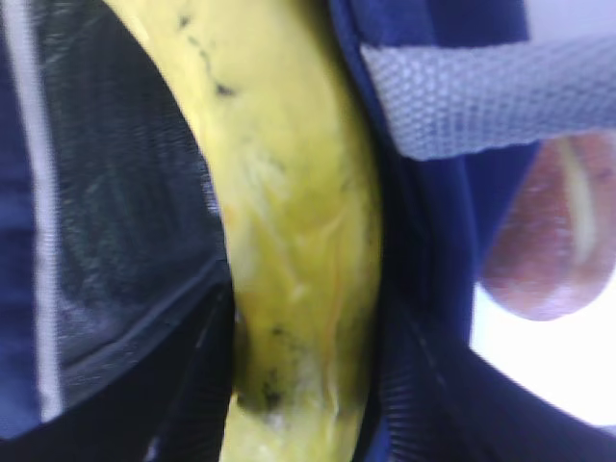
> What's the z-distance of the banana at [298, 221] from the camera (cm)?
9 centimetres.
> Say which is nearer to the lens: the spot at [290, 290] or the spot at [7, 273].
The spot at [290, 290].
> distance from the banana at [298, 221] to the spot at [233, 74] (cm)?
3 centimetres.
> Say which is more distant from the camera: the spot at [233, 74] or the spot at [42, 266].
The spot at [42, 266].
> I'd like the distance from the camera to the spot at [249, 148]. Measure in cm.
9 centimetres.
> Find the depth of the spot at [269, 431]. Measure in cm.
10 centimetres.
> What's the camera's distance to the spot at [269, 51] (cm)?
9 centimetres.
